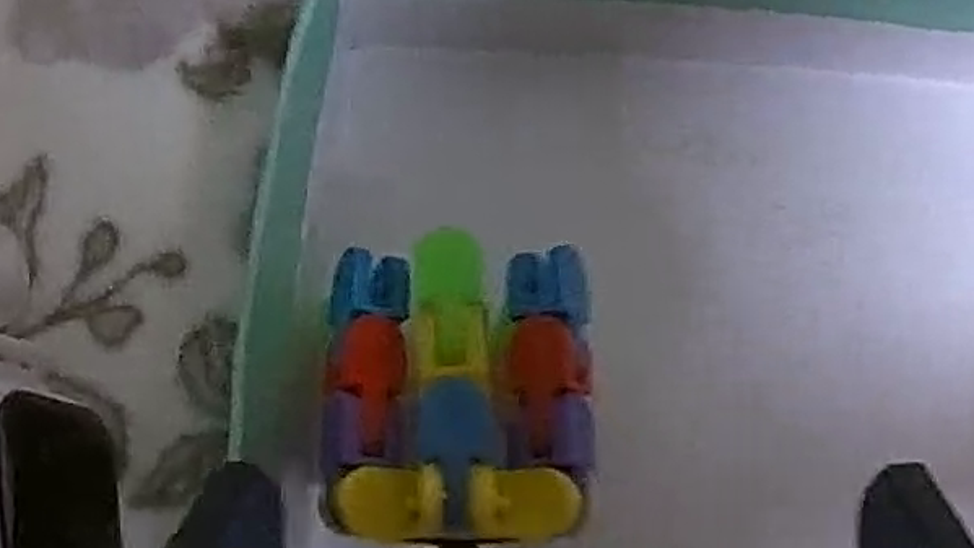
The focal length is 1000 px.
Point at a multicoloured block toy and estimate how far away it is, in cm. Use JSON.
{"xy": [454, 456], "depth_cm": 11.7}
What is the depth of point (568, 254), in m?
0.14
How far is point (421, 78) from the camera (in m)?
0.17
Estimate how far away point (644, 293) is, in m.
0.17
